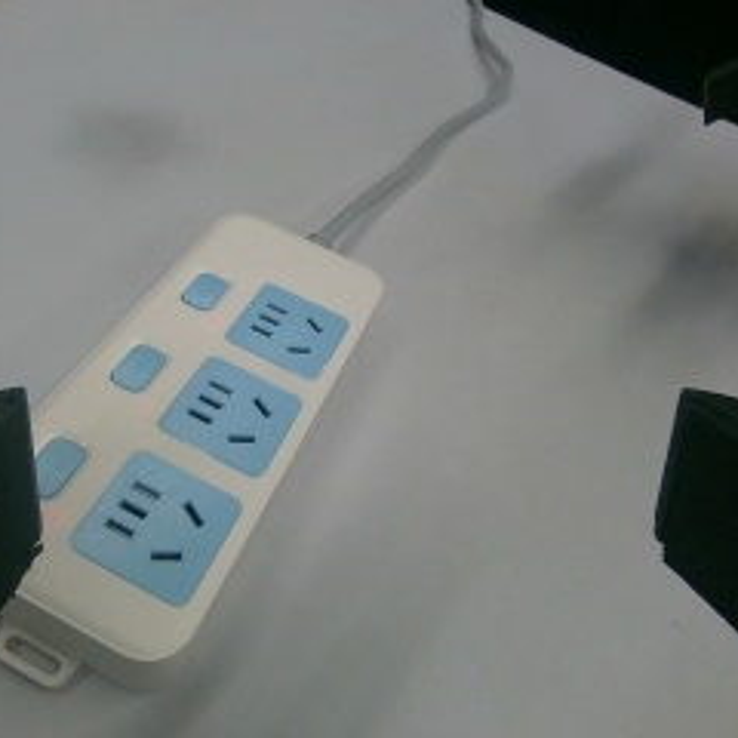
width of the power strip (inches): 2.8
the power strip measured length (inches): 6.9
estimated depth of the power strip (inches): 7.7
